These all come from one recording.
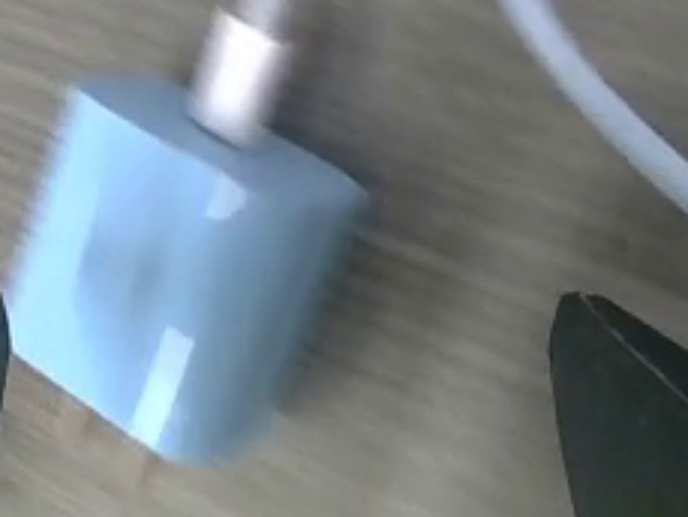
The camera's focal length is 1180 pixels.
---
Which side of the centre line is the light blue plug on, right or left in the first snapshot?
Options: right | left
left
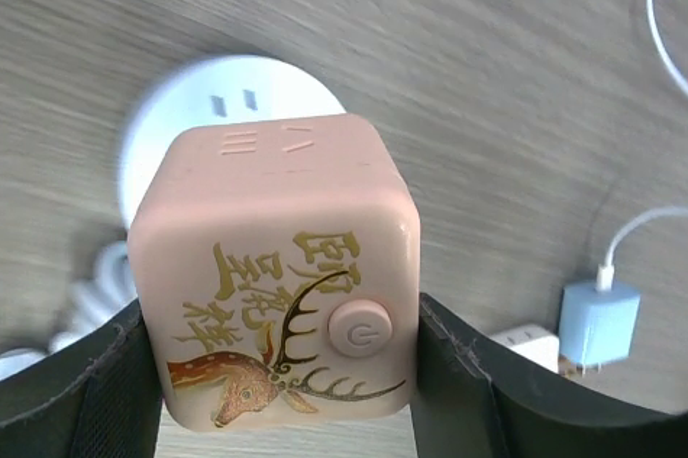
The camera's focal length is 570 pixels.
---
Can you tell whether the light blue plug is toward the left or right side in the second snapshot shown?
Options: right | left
right
